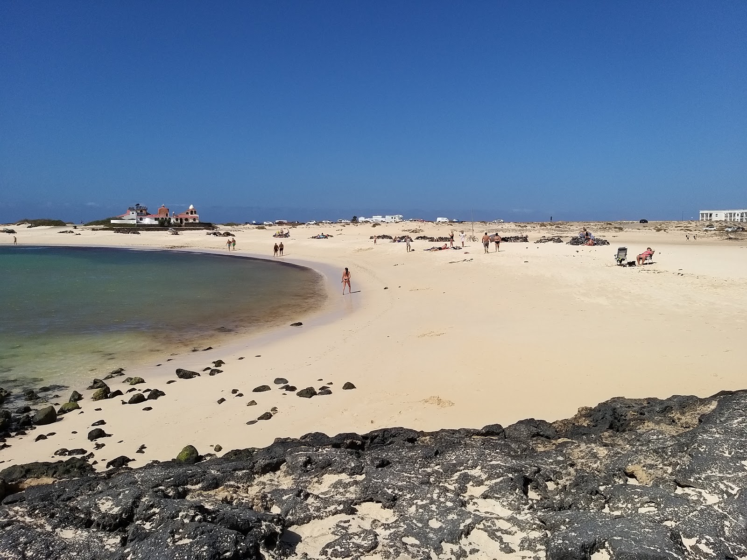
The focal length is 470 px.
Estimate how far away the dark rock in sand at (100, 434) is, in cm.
692.2
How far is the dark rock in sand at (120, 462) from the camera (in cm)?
589.1
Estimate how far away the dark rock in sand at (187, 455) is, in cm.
579.7
